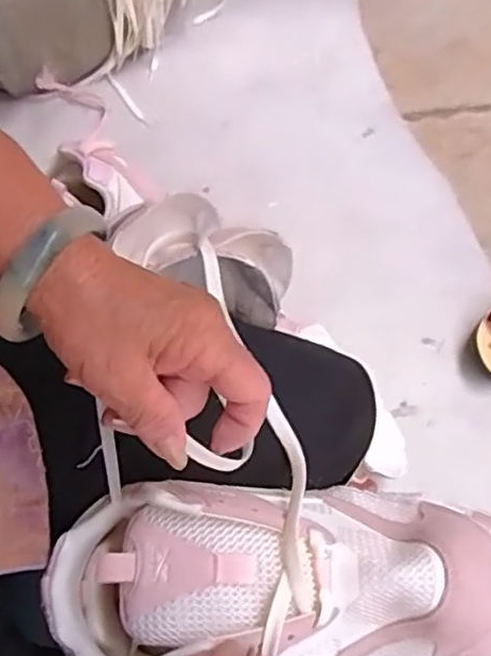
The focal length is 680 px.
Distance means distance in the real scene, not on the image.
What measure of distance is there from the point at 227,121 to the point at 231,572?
31.00 inches

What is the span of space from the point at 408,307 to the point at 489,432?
0.19m

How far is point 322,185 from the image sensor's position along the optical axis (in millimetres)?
998

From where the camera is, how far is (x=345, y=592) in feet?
1.11

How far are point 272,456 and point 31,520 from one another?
0.14 m

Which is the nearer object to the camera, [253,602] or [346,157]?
[253,602]

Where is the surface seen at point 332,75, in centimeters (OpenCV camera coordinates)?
(10.8, -32.3, 103.6)

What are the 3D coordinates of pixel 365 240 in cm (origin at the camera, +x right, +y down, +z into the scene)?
(15.1, -10.3, 96.9)

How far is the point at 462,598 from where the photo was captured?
1.096 ft

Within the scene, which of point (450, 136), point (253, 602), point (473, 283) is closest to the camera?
point (253, 602)

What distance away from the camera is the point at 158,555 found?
1.102 ft

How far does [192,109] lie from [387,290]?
1.197 feet

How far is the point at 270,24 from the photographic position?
1.06 metres

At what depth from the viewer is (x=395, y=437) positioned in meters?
0.80

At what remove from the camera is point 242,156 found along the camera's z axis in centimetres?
100.6

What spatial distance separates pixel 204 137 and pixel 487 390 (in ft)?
1.65

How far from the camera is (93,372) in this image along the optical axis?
0.28 m

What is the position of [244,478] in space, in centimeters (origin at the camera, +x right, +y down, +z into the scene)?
(-0.1, 8.8, 39.0)

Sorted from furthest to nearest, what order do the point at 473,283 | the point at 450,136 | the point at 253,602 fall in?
the point at 450,136
the point at 473,283
the point at 253,602

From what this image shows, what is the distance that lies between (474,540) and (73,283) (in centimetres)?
24.0

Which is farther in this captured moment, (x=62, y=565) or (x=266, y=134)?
(x=266, y=134)

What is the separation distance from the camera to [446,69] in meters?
1.06

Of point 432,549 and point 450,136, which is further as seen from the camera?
point 450,136
